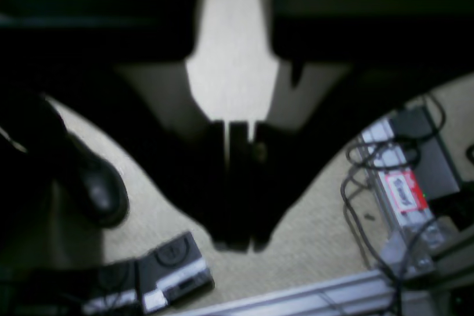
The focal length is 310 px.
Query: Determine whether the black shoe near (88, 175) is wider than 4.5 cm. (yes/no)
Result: Yes
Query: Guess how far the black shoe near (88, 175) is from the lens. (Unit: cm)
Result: 65.8 cm
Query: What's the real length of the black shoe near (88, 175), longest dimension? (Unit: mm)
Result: 191 mm
